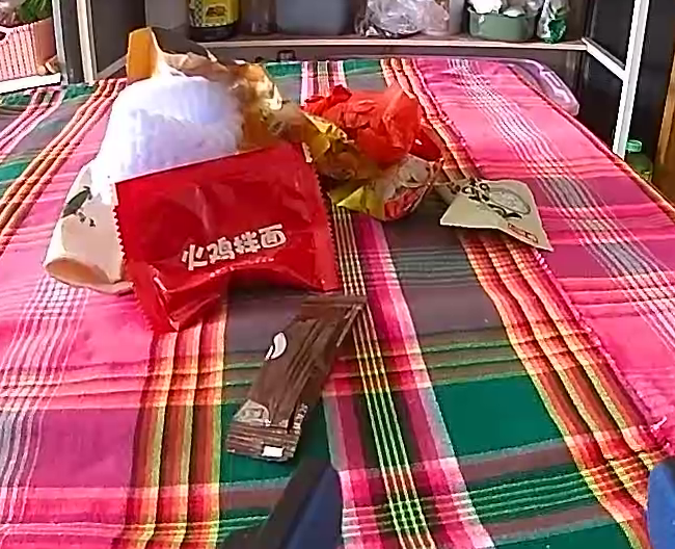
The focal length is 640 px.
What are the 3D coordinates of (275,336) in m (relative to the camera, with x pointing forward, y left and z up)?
(0.251, 0.025, -0.024)

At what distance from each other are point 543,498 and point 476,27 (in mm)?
1261

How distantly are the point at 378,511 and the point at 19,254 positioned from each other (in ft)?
0.834

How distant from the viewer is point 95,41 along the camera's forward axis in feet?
3.551

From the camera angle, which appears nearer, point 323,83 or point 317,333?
point 317,333

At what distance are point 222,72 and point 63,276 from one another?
117 mm

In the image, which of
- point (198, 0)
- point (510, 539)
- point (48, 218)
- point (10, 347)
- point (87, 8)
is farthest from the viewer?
point (198, 0)

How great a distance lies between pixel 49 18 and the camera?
1020mm

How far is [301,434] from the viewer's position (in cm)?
20.7

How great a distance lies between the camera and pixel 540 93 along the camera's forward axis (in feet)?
1.734

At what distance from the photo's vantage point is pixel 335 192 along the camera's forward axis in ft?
1.111

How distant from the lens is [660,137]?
3.805 feet

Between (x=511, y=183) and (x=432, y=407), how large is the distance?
0.613ft

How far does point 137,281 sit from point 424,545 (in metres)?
0.168

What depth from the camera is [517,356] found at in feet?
0.765

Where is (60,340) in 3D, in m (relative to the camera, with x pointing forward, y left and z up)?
(0.258, 0.122, -0.026)

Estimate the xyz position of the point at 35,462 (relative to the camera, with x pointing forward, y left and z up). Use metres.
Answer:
(0.199, 0.108, -0.062)

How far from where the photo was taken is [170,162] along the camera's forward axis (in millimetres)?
273

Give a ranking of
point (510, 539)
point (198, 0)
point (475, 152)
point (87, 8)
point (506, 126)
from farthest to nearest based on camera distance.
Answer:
1. point (198, 0)
2. point (87, 8)
3. point (506, 126)
4. point (475, 152)
5. point (510, 539)

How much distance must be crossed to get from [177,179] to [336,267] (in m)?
0.082

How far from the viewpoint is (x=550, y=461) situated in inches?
7.27

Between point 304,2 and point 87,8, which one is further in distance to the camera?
point 304,2

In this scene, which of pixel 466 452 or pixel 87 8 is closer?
pixel 466 452
